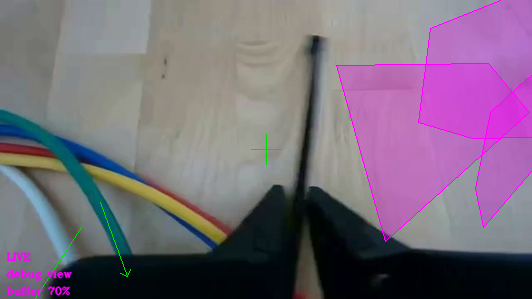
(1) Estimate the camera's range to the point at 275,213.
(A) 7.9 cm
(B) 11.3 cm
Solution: (A) 7.9 cm
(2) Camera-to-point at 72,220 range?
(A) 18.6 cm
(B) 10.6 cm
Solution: (B) 10.6 cm
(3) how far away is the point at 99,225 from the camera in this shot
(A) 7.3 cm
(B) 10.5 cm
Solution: (B) 10.5 cm
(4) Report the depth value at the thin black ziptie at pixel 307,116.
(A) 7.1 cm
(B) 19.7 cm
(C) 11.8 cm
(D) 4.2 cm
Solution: (C) 11.8 cm
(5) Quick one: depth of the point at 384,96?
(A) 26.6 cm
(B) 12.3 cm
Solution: (B) 12.3 cm
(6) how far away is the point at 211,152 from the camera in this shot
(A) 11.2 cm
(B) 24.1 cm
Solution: (A) 11.2 cm
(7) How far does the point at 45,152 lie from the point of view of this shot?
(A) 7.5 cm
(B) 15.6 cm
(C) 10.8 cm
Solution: (C) 10.8 cm
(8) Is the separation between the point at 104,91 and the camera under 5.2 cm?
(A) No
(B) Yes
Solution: (A) No
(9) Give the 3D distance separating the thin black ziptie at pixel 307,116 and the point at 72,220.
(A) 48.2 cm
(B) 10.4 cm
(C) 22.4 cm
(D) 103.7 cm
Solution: (B) 10.4 cm
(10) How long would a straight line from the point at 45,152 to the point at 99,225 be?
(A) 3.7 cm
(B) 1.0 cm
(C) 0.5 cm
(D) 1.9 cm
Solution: (A) 3.7 cm
